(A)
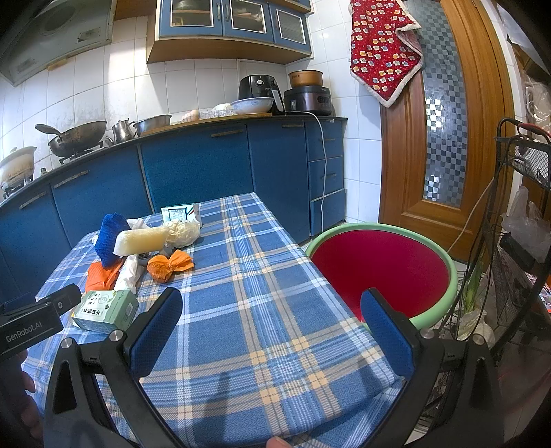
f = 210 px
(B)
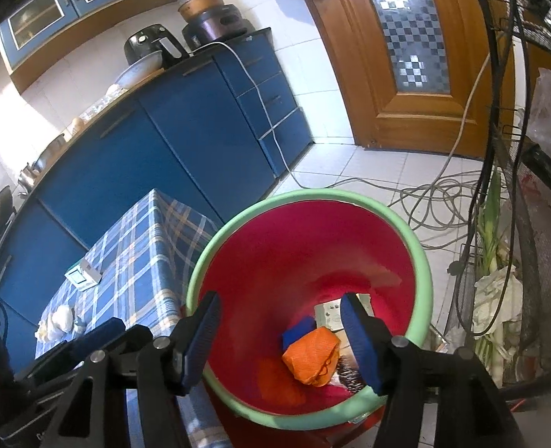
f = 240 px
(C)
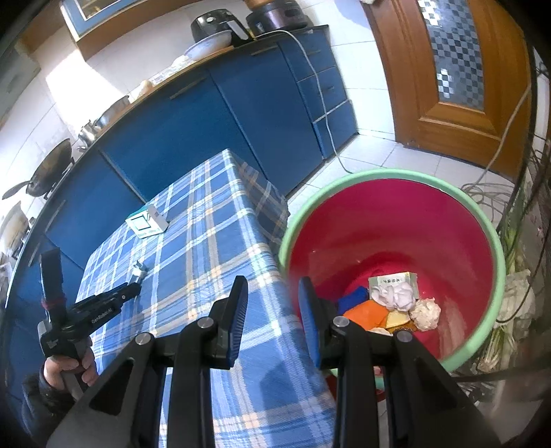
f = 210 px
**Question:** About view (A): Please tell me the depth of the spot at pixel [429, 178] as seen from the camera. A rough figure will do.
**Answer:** Relative to the camera, the spot at pixel [429, 178] sits at a depth of 93 cm.

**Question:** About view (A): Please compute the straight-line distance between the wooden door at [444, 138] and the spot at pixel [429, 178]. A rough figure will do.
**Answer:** The vector from the wooden door at [444, 138] to the spot at pixel [429, 178] has a length of 25 cm.

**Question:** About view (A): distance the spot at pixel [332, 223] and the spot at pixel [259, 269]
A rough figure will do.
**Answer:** The segment joining the spot at pixel [332, 223] and the spot at pixel [259, 269] has a length of 128 cm.

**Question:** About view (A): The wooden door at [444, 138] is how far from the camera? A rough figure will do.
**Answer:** The distance between the lens and the wooden door at [444, 138] is 77 cm.

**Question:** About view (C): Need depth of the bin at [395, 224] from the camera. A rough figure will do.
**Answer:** The range from the camera to the bin at [395, 224] is 28 cm.

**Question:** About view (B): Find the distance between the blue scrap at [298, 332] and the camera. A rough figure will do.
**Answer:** The blue scrap at [298, 332] appears at a camera distance of 38 cm.

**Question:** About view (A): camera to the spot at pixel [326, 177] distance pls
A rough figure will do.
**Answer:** From where the picture was taken, the spot at pixel [326, 177] is about 129 cm away.

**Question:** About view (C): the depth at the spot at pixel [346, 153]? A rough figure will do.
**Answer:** The range from the camera to the spot at pixel [346, 153] is 118 cm.

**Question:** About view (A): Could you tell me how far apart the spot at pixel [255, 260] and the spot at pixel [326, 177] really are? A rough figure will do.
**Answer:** The distance from the spot at pixel [255, 260] to the spot at pixel [326, 177] is 113 cm.

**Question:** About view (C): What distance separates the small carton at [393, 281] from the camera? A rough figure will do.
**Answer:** The camera is separated from the small carton at [393, 281] by 35 cm.

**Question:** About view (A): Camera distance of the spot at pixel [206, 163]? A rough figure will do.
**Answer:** Relative to the camera, the spot at pixel [206, 163] sits at a depth of 79 cm.

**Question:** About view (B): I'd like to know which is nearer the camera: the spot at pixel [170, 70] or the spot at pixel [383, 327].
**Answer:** Of the spot at pixel [170, 70] and the spot at pixel [383, 327], the shallower in depth is the spot at pixel [383, 327].

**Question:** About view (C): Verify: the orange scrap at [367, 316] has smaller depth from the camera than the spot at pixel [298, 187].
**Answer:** Yes

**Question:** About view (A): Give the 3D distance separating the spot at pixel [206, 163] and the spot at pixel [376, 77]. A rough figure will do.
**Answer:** Straight-line distance, the spot at pixel [206, 163] to the spot at pixel [376, 77]: 99 cm.

